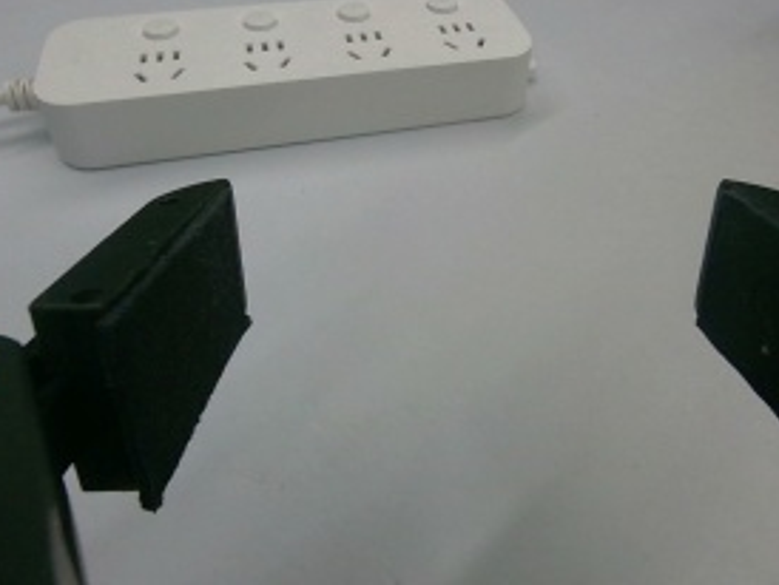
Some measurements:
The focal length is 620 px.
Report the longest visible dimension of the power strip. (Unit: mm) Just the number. 198
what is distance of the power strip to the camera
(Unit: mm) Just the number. 239
